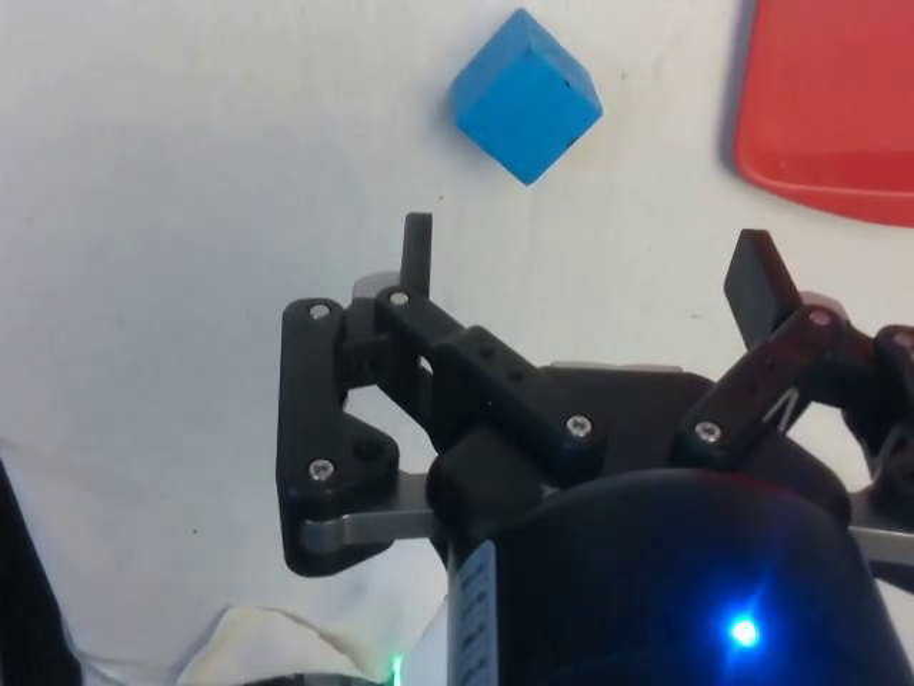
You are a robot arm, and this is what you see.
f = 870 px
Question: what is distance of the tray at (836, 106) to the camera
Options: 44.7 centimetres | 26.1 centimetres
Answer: 44.7 centimetres

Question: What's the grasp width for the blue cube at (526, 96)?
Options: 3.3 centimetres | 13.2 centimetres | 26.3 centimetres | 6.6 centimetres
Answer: 6.6 centimetres

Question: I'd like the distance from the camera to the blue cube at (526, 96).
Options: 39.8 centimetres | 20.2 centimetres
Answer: 39.8 centimetres

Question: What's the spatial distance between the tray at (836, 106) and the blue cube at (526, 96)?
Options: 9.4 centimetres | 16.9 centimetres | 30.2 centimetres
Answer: 16.9 centimetres

